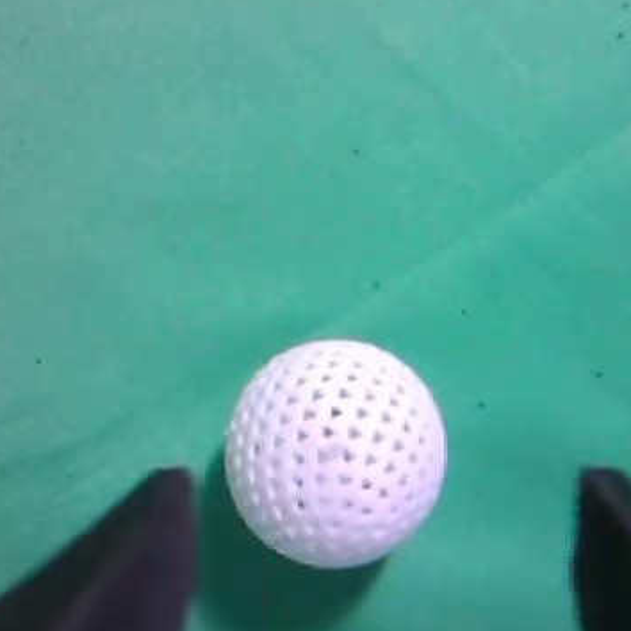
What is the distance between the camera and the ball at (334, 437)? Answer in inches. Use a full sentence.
The estimated depth of the ball at (334, 437) from the camera is 5.5 inches.

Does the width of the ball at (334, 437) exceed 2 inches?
No.

